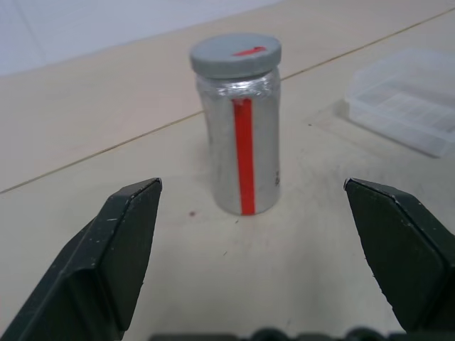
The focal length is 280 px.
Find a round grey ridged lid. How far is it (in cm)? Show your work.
Pixel: (234, 55)
Edge pixels: (191, 58), (281, 52)
Size in the image = √((281 − 191)² + (58 − 52)²) = 90 px
Real size ≈ 4.7 cm
Depth = focal length × real size / size in the image = 280 × 4.7 / 90 = 14.6 cm
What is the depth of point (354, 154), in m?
0.238
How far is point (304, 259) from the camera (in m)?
0.165
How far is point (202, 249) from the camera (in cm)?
17.9
